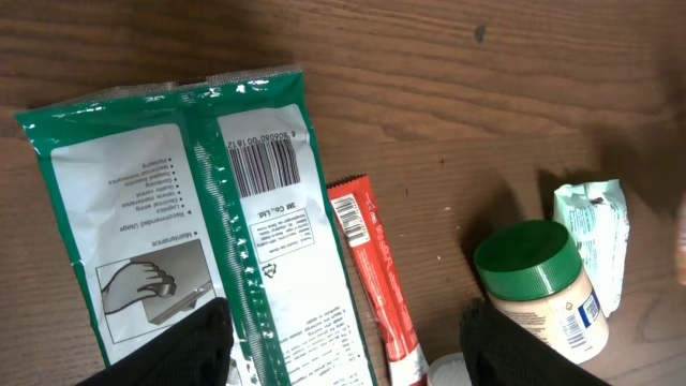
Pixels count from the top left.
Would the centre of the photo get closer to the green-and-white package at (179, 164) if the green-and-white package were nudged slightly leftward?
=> No.
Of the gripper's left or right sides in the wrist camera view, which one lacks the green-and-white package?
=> Right.
